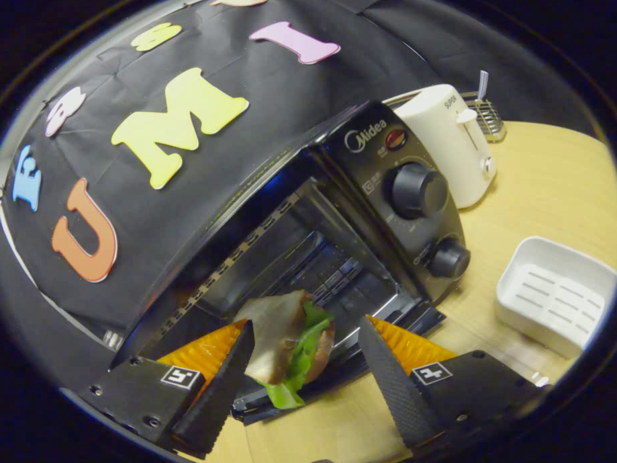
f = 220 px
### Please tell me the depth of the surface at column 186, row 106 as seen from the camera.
41.2 cm

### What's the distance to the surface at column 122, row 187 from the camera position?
41.8 cm

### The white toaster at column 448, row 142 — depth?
17.5 cm

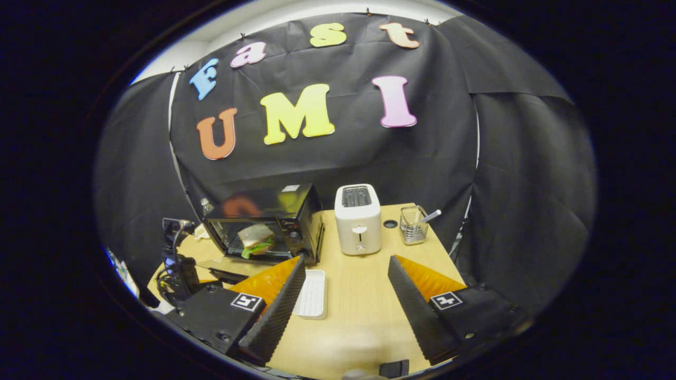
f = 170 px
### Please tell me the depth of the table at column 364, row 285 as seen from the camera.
35.5 cm

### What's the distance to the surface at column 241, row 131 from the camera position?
72.0 cm

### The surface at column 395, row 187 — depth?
77.5 cm

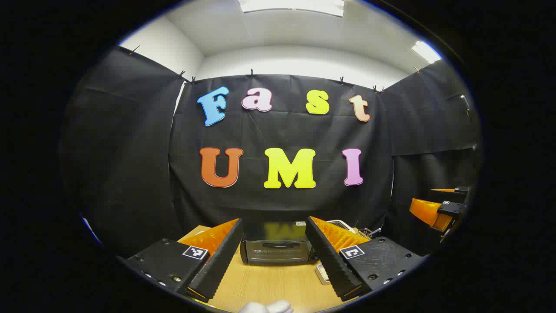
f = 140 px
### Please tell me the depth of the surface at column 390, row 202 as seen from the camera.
71.2 cm

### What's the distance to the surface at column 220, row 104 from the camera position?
88.0 cm

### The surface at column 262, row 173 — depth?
86.9 cm

